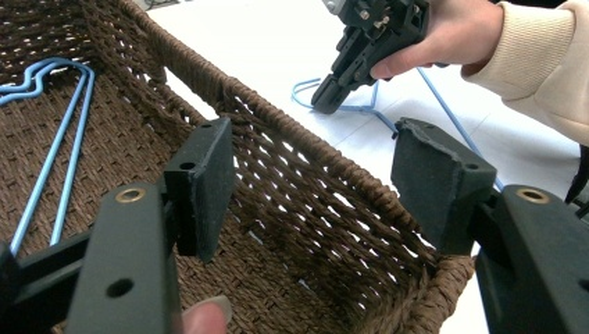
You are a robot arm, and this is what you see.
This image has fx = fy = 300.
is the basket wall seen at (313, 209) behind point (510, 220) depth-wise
yes
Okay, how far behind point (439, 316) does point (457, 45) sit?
159 mm
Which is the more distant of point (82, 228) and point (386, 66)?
point (386, 66)
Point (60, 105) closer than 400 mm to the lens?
yes
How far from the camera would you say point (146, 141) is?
275 mm
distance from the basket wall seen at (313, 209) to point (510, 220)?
106 mm
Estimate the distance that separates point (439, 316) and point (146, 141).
265 mm
